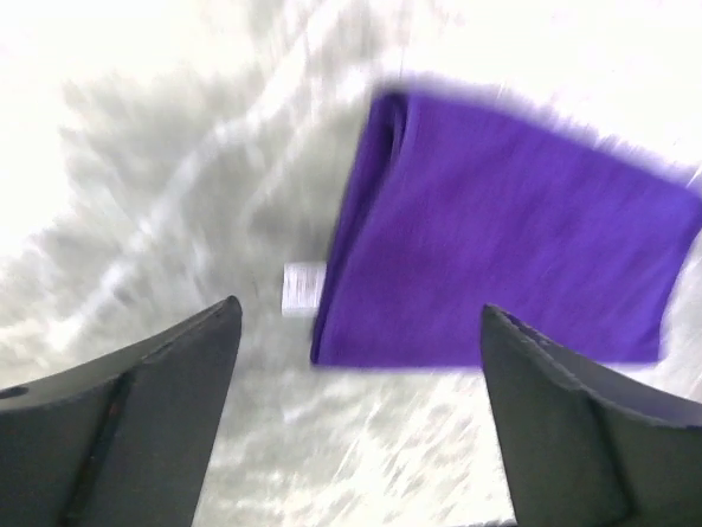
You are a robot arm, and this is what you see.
The gap from the gripper tips to the white tag is around 8.2 cm.
In this image, the purple towel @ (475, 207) sits on the gripper's right.
The forward offset of the purple towel from the gripper's fingertips along the gripper's pointing direction is 9.5 cm.
